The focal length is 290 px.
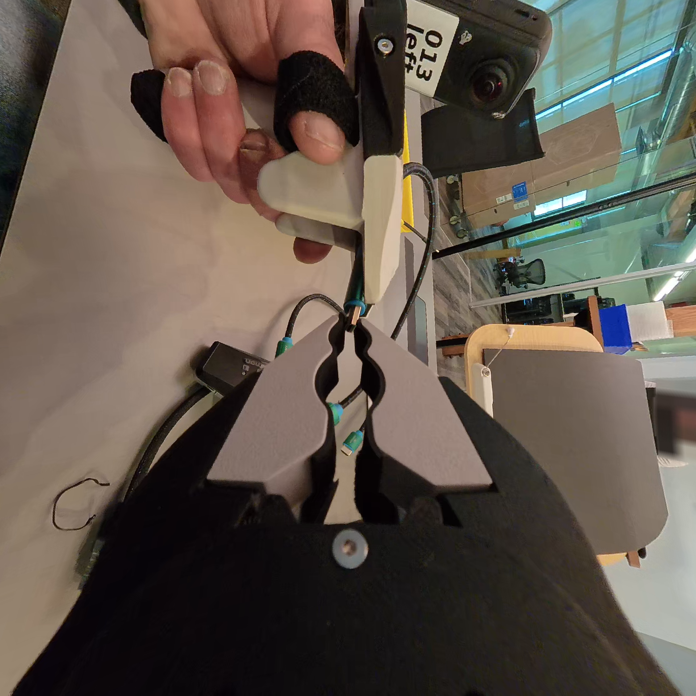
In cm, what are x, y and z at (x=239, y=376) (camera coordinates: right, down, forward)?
(-9.7, 2.5, 26.0)

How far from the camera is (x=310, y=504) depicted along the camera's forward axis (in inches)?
12.76

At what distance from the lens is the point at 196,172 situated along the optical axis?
156 millimetres

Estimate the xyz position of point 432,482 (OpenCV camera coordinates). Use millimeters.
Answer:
(19, 30, 64)

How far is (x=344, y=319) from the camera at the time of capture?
134mm

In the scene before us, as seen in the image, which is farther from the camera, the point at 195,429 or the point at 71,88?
the point at 71,88

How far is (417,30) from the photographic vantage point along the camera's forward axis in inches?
5.98

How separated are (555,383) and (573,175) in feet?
12.453

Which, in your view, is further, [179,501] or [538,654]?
[179,501]

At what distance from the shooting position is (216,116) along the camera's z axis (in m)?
0.132

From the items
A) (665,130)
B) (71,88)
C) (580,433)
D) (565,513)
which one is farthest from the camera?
(665,130)

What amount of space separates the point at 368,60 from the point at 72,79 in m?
0.243

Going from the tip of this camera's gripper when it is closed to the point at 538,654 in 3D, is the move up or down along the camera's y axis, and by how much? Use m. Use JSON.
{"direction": "down", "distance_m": 0.056}

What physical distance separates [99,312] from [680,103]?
6983mm

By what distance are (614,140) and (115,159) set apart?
13.683ft

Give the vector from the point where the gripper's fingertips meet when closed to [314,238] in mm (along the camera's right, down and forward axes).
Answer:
(-19, -45, 8)

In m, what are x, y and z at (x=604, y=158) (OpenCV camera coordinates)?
(2.498, -1.849, 2.845)

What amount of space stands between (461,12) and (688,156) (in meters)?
5.149

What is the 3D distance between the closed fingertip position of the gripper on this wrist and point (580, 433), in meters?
0.464

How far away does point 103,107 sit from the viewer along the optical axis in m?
0.223

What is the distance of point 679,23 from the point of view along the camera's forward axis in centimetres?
396.7

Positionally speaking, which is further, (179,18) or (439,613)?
(179,18)

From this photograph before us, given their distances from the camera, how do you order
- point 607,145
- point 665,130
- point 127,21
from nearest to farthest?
1. point 127,21
2. point 607,145
3. point 665,130

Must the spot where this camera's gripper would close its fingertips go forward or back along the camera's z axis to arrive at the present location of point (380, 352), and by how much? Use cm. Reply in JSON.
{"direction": "back", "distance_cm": 4.7}

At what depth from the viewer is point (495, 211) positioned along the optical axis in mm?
3512

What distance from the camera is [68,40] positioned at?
0.210m

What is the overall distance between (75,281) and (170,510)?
0.221 metres
